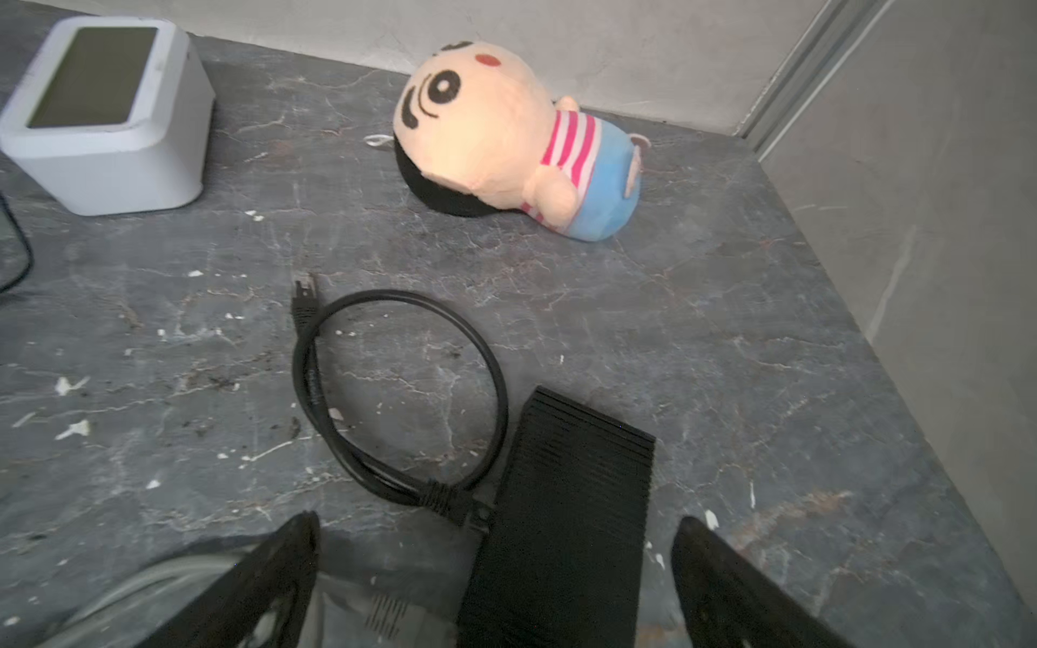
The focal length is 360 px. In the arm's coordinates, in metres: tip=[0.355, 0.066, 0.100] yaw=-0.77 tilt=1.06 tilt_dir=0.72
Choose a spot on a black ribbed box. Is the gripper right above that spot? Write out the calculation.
Black ribbed box: pixel (560, 533)
Going straight down, the gripper lands at: (462, 554)
Offset right in the image ≈ 0.040 m
Offset up in the image ≈ 0.006 m
Image right, in the arm's axes = (cos(yaw), sin(yaw)) = (cos(-0.77), sin(-0.77)) = (0.718, -0.696)
Image up, in the arm's axes = (-sin(yaw), cos(yaw)) = (0.696, 0.718)
Move = offset right × image right + offset up × image up = 0.040 × (0.718, -0.696) + 0.006 × (0.696, 0.718) = (0.033, -0.024) m
Target = tip + move = (0.355, 0.066) + (0.033, -0.024) = (0.388, 0.042) m
Distance to move = √(0.033² + (-0.024)²) = 0.041 m
Lined up (within 0.02 m)? 0.041 ≥ 0.02, so no
